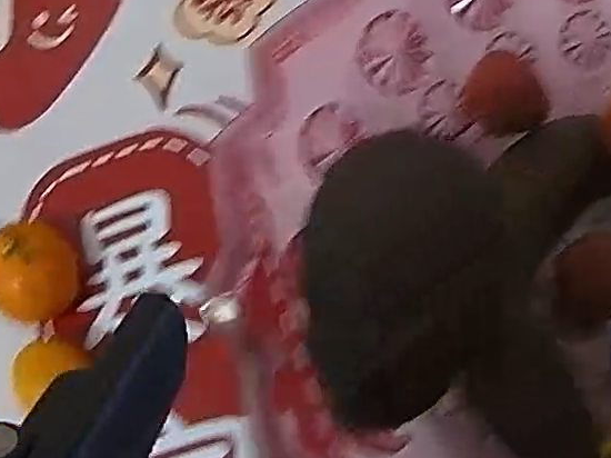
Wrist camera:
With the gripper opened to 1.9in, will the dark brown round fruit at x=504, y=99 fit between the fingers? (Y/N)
Y.
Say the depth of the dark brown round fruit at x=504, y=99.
9.2in.
